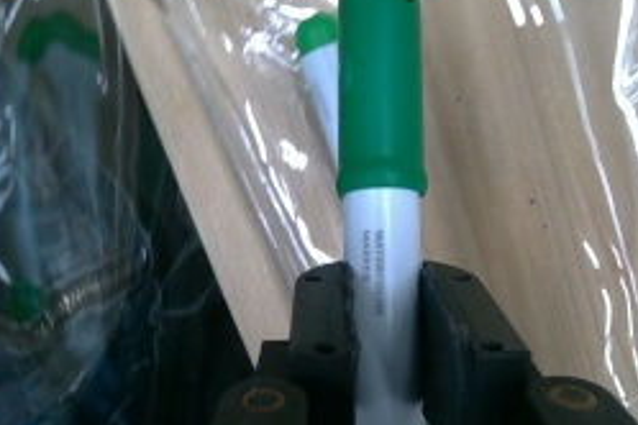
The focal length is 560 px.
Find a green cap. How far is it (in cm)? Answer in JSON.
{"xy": [383, 116], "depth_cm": 11.0}
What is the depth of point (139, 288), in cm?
20.0
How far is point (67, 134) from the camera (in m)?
0.190
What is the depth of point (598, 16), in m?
0.147
